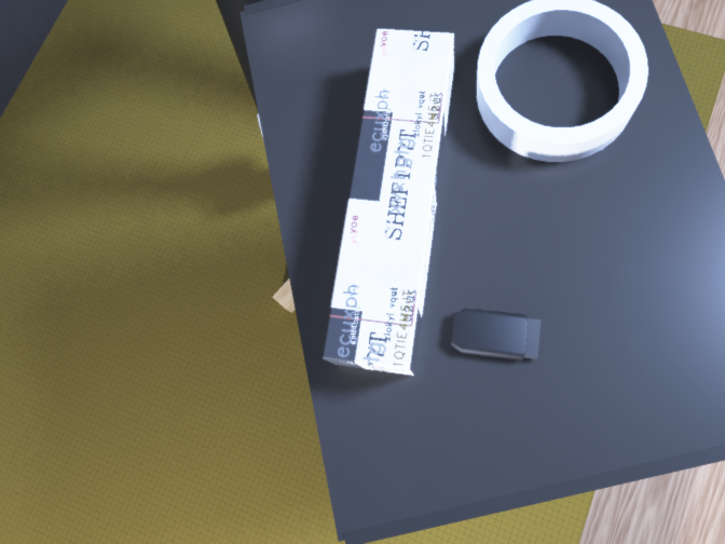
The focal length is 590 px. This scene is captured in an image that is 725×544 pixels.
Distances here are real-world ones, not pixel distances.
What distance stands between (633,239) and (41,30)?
1116 millimetres

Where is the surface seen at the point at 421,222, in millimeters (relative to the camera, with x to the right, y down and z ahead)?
(31, -26, 307)

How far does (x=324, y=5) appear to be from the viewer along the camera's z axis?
1.289ft

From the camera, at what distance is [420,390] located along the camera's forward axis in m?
0.323

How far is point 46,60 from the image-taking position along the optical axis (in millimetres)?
1079

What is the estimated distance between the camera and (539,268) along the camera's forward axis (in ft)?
1.080

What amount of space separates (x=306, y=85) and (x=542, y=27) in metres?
0.150

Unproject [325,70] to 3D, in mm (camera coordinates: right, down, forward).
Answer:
(-24, -129, 381)

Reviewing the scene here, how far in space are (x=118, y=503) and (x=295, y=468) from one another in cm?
26.1

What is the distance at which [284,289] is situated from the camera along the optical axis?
872mm

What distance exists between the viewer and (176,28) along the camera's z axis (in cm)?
105.6

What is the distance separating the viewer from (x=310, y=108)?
37.6cm

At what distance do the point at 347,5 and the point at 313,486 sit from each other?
65.1 cm

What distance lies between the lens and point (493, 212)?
1.119 feet

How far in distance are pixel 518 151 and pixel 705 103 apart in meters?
0.711

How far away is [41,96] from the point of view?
1.063 meters

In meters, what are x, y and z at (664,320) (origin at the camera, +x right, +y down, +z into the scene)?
(0.164, 0.026, 0.312)

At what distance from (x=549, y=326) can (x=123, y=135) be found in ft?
2.947
